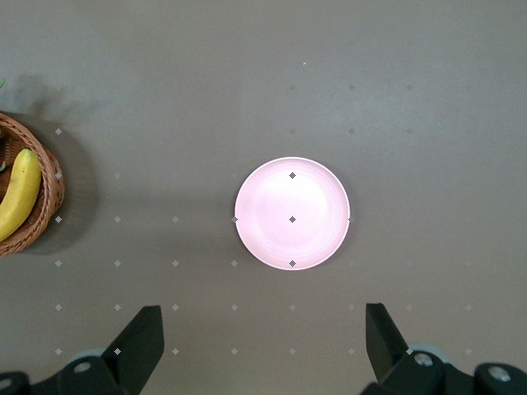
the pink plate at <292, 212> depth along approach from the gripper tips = 438 millimetres
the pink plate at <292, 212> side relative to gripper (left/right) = Right
